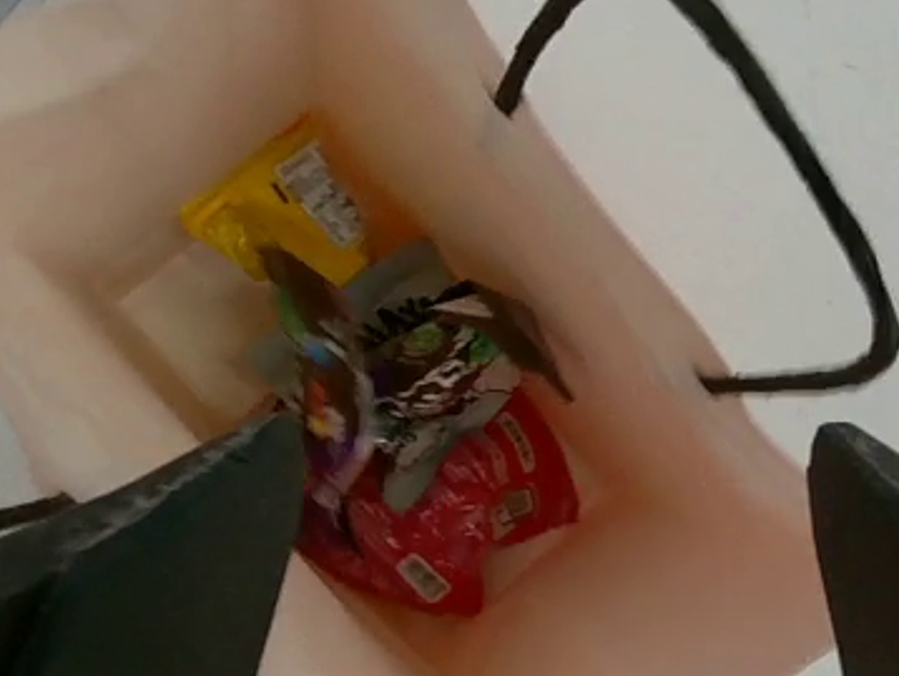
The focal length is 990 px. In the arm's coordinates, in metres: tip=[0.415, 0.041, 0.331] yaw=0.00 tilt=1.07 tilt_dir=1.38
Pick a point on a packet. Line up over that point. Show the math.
Packet: at (285, 202)
Spot straight below the gripper: (367, 465)
Gap right in the image ≈ -0.037 m
Gap up in the image ≈ 0.102 m
Image right, in the arm's axes = (cos(yaw), sin(yaw)) = (cos(0.00), sin(0.00)) = (1.000, 0.000)
Image up, in the arm's axes = (-sin(yaw), cos(yaw)) = (0.000, 1.000)
Move = gap right × image right + gap up × image up = -0.037 × (1.000, 0.000) + 0.102 × (0.000, 1.000) = (-0.037, 0.102) m
Goal = tip + move = (0.415, 0.041) + (-0.037, 0.102) = (0.378, 0.143) m
Distance to move = √((-0.037)² + 0.102²) = 0.109 m
Lined up already (within 0.02 m)? 0.109 ≥ 0.02, so no
